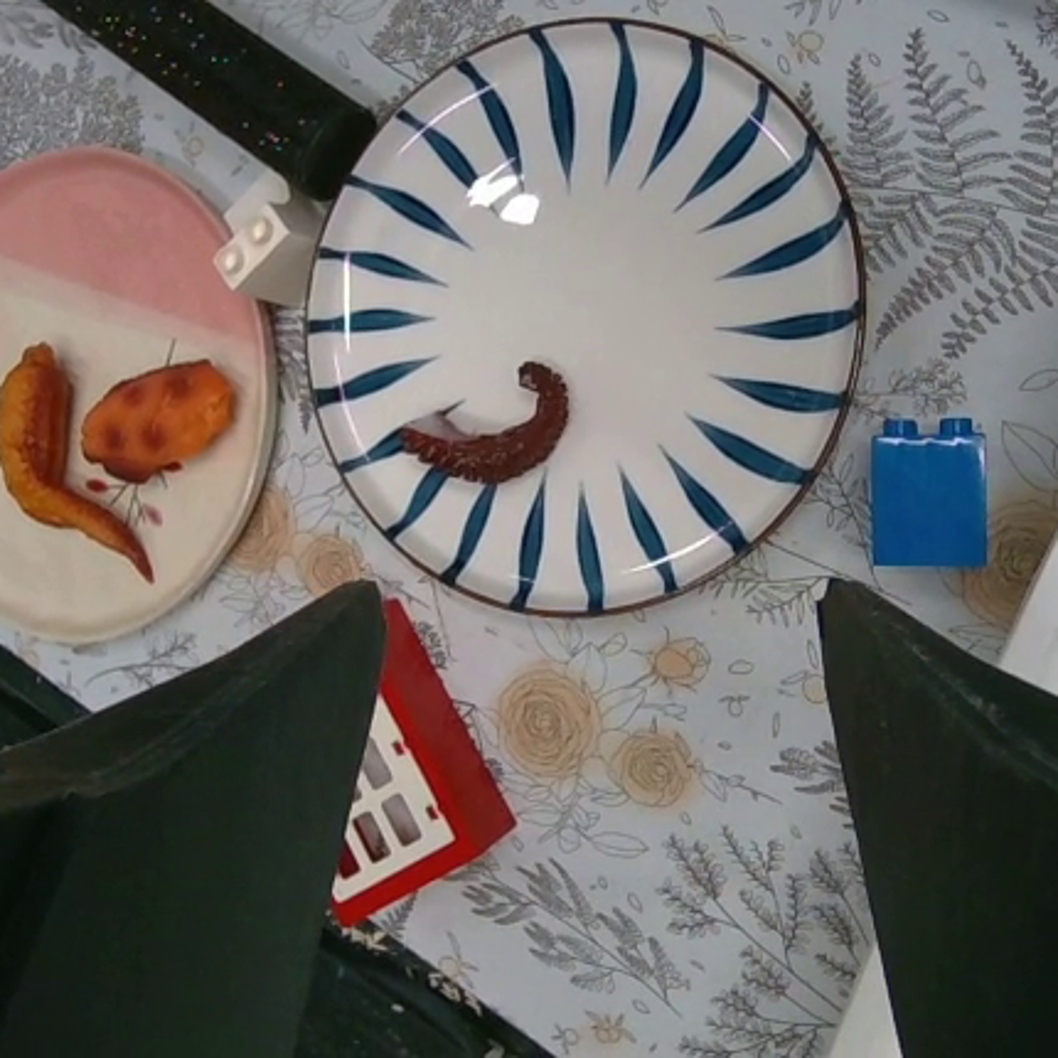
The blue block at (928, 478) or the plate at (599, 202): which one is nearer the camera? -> Looks like the blue block.
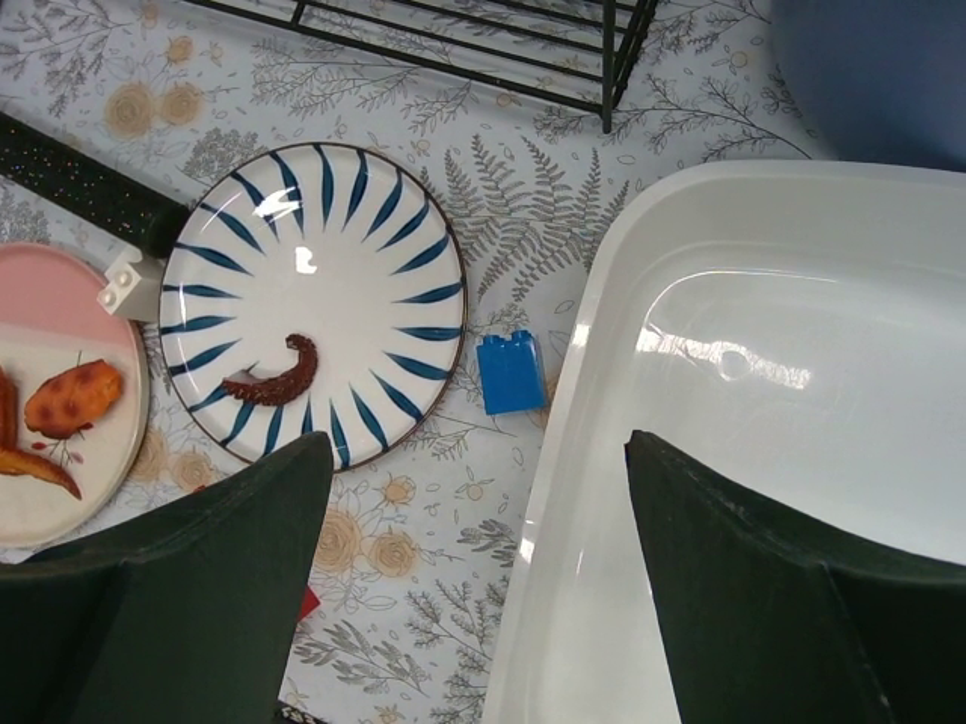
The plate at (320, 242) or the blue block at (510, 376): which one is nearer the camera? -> Looks like the blue block.
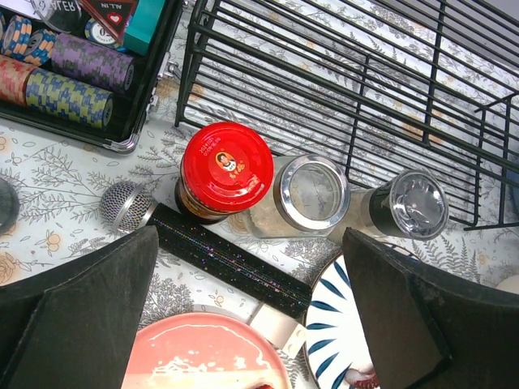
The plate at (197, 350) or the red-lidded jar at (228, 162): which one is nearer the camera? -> Looks like the red-lidded jar.
